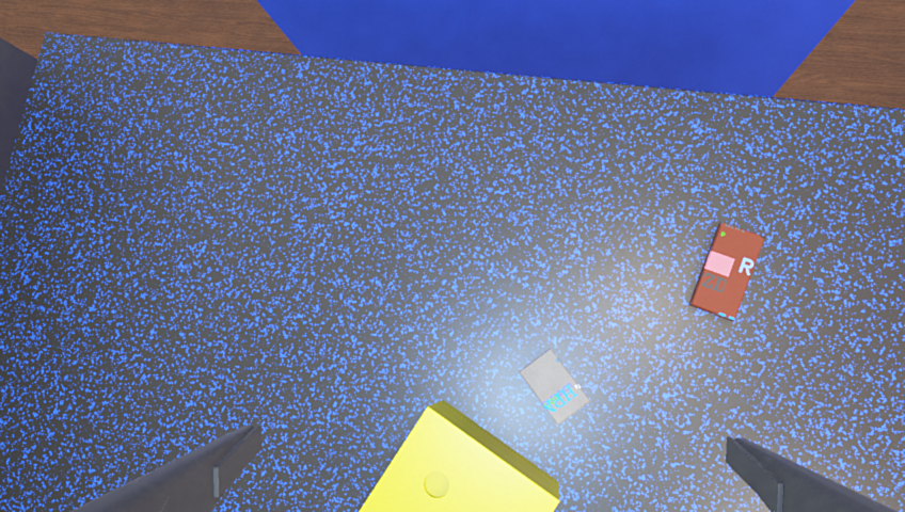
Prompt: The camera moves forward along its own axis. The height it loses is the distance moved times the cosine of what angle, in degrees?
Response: approximately 13 deg

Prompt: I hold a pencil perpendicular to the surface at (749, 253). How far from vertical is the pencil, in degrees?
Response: approximately 0 deg

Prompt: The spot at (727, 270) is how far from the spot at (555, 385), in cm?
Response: approximately 14.2 cm

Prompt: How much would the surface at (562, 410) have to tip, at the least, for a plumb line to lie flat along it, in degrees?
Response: approximately 90 deg

